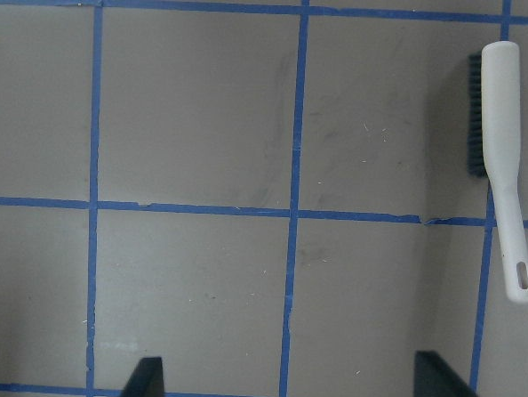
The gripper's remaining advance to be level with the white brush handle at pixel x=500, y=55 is 300 mm.
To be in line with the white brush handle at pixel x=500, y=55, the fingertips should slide 246 mm right.
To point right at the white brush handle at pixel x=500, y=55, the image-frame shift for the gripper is up.
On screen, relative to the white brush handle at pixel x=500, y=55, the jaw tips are lower.
